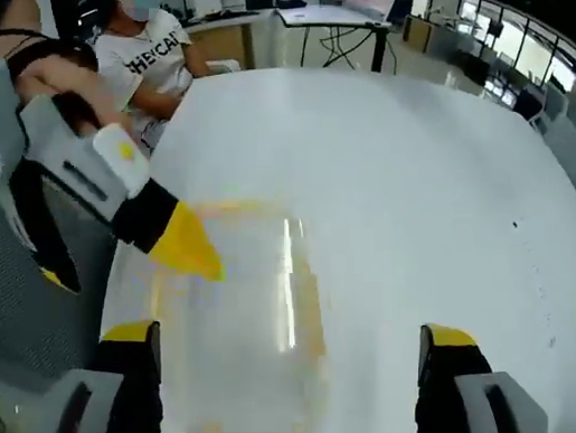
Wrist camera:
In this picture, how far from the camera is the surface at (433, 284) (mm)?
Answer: 217 mm.
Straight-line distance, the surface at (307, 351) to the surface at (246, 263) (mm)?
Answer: 107 mm.
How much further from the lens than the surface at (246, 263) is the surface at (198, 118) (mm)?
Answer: 162 mm.
